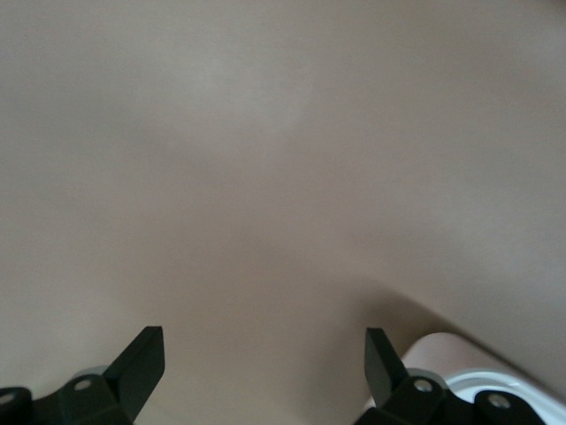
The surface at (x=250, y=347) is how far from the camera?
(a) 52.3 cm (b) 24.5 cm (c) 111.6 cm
a
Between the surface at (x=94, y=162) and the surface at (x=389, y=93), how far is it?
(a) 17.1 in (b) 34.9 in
a
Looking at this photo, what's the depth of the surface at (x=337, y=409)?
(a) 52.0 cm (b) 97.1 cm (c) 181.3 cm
a
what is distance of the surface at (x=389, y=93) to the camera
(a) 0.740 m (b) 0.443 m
b
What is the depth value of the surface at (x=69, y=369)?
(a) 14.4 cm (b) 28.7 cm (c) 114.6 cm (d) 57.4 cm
d
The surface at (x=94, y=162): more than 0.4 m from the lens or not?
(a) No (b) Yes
b
